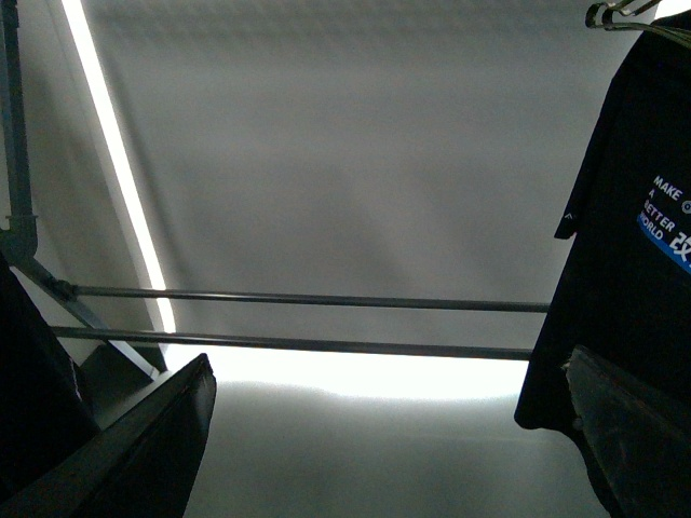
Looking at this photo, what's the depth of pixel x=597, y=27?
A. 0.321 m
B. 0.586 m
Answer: B. 0.586 m
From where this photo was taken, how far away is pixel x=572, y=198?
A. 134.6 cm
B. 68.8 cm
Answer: B. 68.8 cm
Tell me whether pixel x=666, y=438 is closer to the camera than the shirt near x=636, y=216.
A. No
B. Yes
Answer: B. Yes
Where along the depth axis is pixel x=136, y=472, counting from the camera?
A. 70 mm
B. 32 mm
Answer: A. 70 mm
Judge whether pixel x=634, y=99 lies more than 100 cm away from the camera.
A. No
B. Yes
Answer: A. No
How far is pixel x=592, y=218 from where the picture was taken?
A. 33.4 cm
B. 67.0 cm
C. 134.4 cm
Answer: B. 67.0 cm
